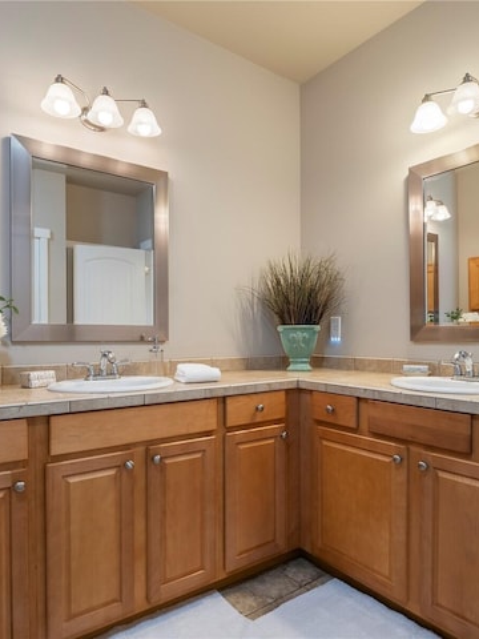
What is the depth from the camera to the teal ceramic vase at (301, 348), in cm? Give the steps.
Edge pixels: (298, 325), (298, 371)
True size across the line of sight ≈ 25.1 cm
Size in pixels = 371 - 325 = 46 px
Focal length ≈ 430 px
Depth = focal length · true size / size in pixels = 430 · 25.1 / 46 = 234.6 cm
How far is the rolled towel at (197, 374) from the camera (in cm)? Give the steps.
Edge pixels: (174, 373), (221, 373)
True size across the line of sight ≈ 19.9 cm
Size in pixels = 221 - 174 = 47 px
Depth = focal length · true size / size in pixels = 430 · 19.9 / 47 = 182.1 cm
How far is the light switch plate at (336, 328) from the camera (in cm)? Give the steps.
Edge pixels: (335, 315), (335, 344)
True size across the line of sight ≈ 16.8 cm
Size in pixels = 344 - 315 = 29 px
Depth = focal length · true size / size in pixels = 430 · 16.8 / 29 = 249.1 cm
